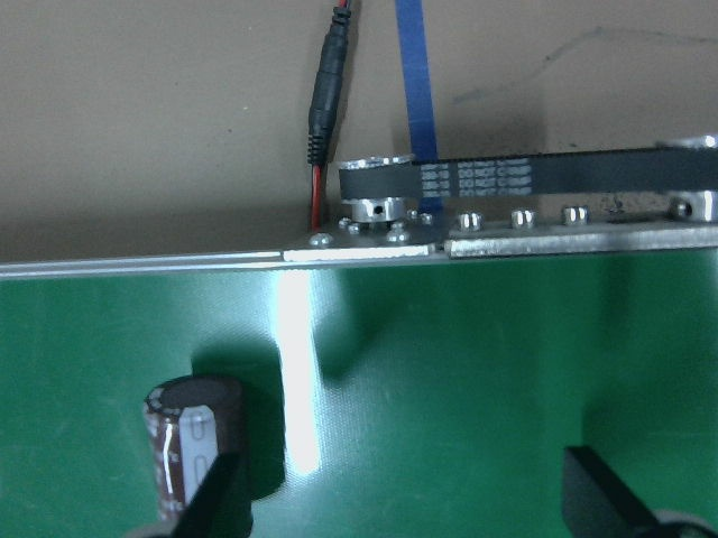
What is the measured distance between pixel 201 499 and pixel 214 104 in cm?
16.6

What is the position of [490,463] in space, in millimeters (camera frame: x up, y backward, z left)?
(-61, -160, -38)

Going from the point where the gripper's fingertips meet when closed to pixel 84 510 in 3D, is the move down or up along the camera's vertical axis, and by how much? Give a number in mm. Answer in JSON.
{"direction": "down", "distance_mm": 37}

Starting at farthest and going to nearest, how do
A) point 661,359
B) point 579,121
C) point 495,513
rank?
point 579,121 > point 495,513 > point 661,359

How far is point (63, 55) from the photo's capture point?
23.6 centimetres

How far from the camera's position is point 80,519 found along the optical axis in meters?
0.206

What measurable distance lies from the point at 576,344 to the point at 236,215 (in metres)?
0.155

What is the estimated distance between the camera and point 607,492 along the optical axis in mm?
119

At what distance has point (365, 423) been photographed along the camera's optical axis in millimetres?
166

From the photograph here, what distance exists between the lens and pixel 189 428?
0.157 meters

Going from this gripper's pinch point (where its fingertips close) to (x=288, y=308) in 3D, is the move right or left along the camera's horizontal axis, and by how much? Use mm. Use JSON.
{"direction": "left", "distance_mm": 35}

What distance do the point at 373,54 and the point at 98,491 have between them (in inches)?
7.96

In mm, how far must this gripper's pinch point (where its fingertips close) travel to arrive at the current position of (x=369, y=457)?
14

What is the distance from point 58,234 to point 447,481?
220 millimetres

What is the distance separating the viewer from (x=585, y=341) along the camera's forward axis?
0.470 ft

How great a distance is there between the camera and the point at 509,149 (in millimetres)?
202

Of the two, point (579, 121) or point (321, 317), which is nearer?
point (321, 317)

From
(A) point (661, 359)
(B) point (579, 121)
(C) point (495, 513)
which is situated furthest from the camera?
(B) point (579, 121)

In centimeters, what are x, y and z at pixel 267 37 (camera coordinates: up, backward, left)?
(9.4, -21.3, 4.0)

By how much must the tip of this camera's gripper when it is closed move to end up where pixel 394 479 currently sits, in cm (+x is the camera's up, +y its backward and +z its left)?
(-1.0, -0.9, 0.2)

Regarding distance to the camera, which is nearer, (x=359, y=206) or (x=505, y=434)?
(x=505, y=434)

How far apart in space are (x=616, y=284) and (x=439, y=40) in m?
0.117

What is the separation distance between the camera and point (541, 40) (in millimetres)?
191

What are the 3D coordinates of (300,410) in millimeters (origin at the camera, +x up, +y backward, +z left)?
(-48, -171, 22)

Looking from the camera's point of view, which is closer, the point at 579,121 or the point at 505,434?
the point at 505,434

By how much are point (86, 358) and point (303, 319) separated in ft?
0.282

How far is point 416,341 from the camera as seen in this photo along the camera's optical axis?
0.509 feet
